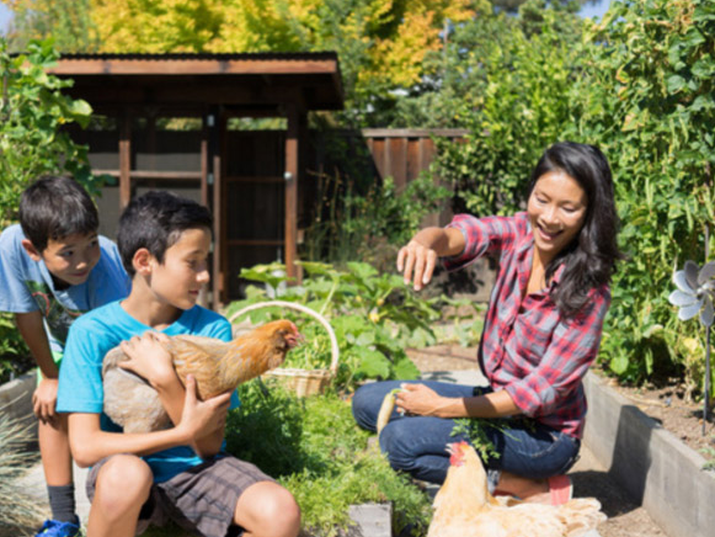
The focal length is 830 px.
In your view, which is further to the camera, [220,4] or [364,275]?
[220,4]

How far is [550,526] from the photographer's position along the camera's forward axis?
2.45m

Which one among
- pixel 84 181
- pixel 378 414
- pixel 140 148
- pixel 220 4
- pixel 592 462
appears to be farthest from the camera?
pixel 220 4

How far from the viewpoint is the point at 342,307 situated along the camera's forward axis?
25.4 ft

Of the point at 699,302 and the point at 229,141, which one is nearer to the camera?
the point at 699,302

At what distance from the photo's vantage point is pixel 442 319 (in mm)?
9475

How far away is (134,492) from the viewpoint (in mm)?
2191

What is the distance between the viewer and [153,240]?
94.0 inches

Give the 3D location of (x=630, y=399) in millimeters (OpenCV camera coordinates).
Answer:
(1489, 716, 4583)

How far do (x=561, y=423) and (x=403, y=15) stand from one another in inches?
553

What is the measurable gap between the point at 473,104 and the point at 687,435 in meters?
9.81

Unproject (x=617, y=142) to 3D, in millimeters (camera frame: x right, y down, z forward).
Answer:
(1618, -787, 5259)

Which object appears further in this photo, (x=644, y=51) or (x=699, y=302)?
(x=644, y=51)

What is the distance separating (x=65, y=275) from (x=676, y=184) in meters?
3.17

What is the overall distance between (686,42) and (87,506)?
370 cm

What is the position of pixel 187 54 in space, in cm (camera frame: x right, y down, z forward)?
(-170, -214, 829)

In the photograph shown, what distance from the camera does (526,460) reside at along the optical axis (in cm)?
312

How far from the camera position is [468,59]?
16.5 metres

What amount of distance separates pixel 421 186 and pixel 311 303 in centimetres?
541

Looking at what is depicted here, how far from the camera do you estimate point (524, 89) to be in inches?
403

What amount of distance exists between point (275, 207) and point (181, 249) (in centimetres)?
837

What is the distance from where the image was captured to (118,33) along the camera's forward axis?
1625 centimetres

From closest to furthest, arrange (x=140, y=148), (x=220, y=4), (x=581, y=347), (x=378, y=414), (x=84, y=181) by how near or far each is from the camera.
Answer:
(x=581, y=347) < (x=378, y=414) < (x=84, y=181) < (x=140, y=148) < (x=220, y=4)
